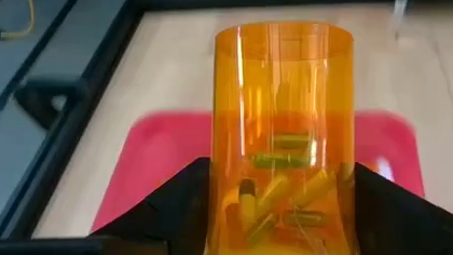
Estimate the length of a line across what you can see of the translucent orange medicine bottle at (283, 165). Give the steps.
True size ~ 3.6 cm
Opposite edges: (210, 165), (353, 165)
Size in pixels = 353 - 210 = 143 px
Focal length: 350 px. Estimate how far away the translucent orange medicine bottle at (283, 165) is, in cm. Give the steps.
Distance = focal length * true size / size in pixels = 350 * 3.6 / 143 = 8.8 cm
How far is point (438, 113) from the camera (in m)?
0.289
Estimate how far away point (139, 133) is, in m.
0.244
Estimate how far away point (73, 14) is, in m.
1.975
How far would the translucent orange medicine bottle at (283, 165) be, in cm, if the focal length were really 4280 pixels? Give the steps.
Distance = focal length * true size / size in pixels = 4280 * 3.6 / 143 = 107.7 cm
